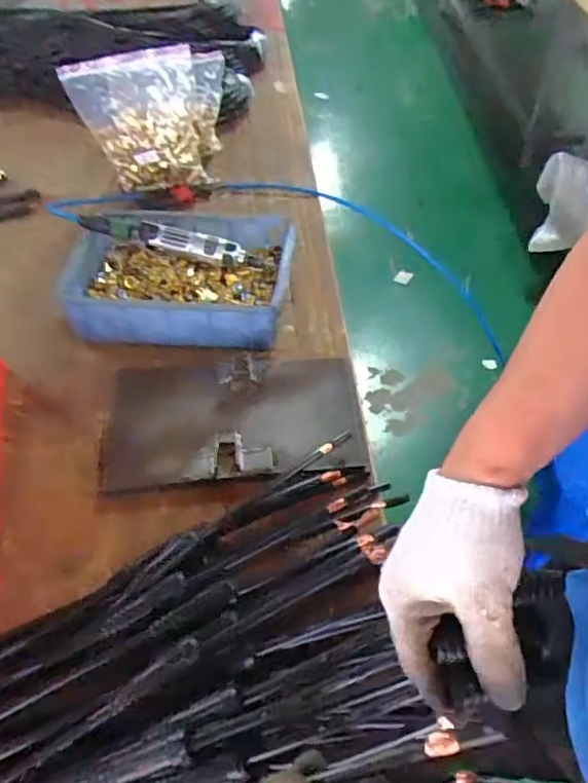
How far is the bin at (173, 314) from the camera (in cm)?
84.8
